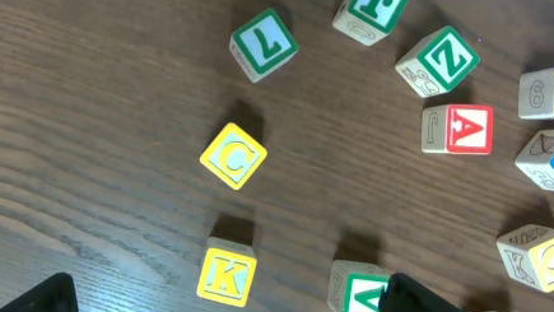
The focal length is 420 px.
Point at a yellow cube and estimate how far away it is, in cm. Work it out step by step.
Position in the image: (236, 153)
Endpoints: (217, 176), (249, 136)
Apparent size = √((249 - 217)² + (176 - 136)²) = 51 px
True size ≈ 3.0 cm
Distance = focal length × true size / apparent size = 420 × 3.0 / 51 = 24.7 cm
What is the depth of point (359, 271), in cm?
25.1
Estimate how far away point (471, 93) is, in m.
0.282
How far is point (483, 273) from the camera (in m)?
0.282
